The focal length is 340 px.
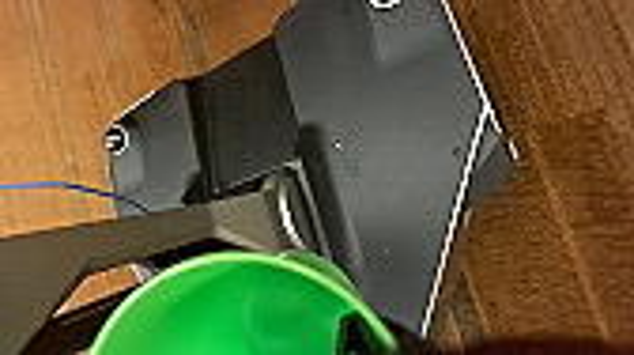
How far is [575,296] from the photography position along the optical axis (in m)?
0.608

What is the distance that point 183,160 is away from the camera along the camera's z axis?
1.882 ft

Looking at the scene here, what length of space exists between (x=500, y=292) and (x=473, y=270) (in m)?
0.061

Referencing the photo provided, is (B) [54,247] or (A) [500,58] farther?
(A) [500,58]

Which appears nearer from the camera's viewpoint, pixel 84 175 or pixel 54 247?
pixel 54 247

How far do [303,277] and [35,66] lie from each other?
151.8 cm

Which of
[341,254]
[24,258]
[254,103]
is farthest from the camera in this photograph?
[254,103]

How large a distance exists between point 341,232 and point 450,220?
13.1cm

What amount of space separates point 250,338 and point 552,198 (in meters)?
0.644

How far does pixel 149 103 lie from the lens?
0.622m

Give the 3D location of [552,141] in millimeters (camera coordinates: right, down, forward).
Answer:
(426, -65, 613)

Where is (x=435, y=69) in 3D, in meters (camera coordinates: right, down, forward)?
(0.142, -0.127, 0.403)

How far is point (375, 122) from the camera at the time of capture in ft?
1.402

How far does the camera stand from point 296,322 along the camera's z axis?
0.160 meters

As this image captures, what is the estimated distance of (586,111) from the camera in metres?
0.593

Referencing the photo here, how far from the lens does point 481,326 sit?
2.175 feet

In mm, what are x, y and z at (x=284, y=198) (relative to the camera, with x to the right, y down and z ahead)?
(-36, 24, 396)

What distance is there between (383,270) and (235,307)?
0.910 feet

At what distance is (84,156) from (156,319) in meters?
1.202

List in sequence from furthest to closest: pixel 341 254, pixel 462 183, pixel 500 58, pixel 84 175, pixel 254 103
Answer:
pixel 84 175
pixel 500 58
pixel 254 103
pixel 341 254
pixel 462 183

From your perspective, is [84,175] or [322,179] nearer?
[322,179]

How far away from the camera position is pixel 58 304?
7.54 inches

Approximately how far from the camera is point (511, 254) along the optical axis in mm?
642
